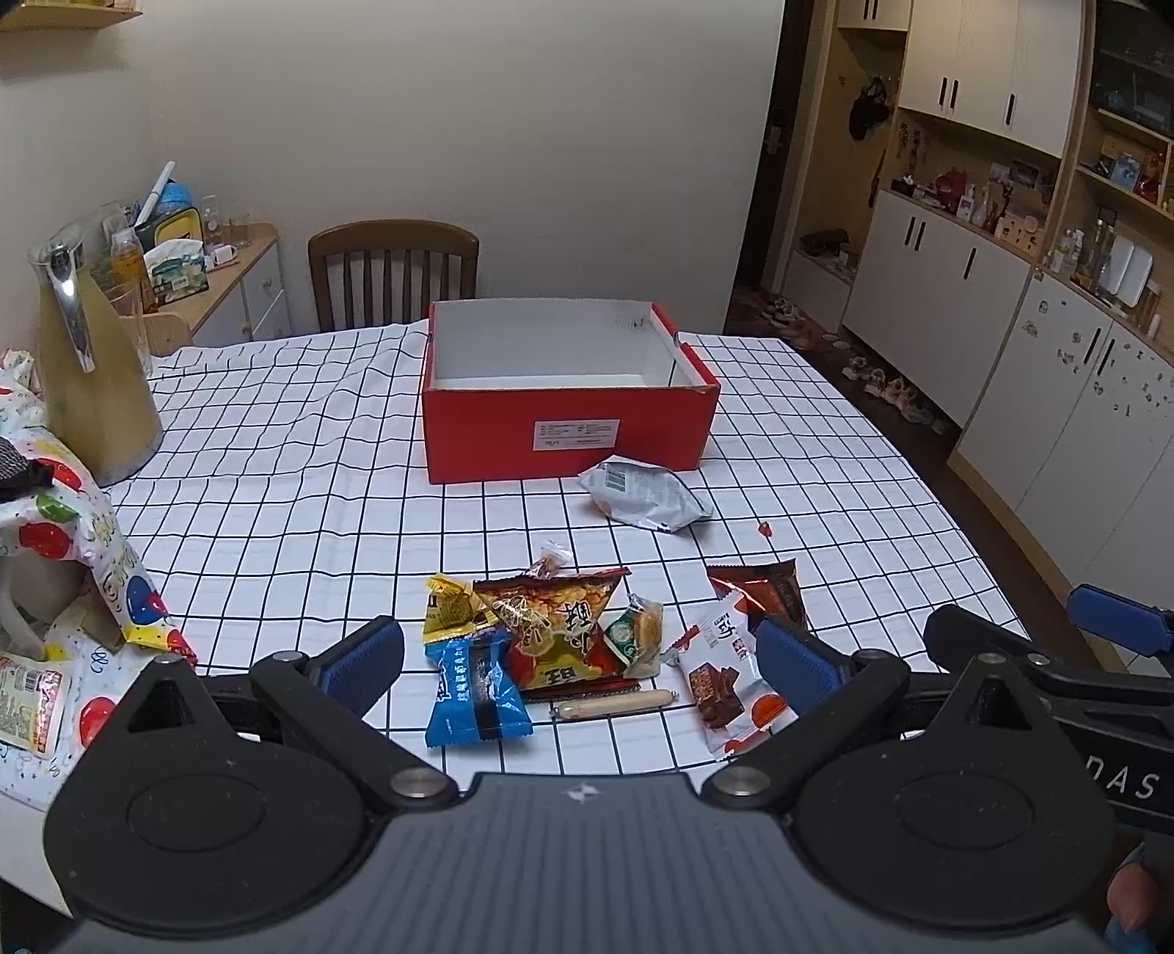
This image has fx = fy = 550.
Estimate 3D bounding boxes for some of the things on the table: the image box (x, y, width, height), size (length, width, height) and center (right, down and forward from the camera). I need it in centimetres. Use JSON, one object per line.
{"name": "red snack bag", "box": [473, 568, 155, 123], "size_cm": [9.5, 5.5, 7.2], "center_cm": [-2.4, 11.3, 35.8]}
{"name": "green snack packet", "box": [605, 594, 58, 85], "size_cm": [5.6, 4.3, 4.1], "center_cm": [3.4, 11.7, 38.7]}
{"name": "white snack bag", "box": [579, 456, 133, 76], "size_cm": [11.7, 4.5, 3.5], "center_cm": [5.4, 2.1, 51.1]}

